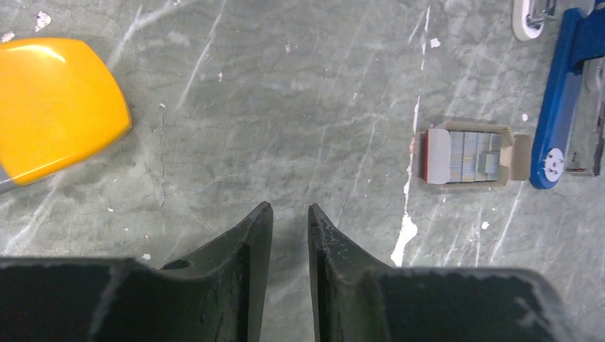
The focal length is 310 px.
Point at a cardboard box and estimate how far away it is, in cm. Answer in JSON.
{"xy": [515, 144], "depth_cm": 22.9}
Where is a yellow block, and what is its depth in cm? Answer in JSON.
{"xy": [63, 108], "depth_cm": 10.5}
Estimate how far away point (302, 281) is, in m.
0.173
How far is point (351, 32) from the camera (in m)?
0.173
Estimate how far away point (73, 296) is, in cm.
3.1
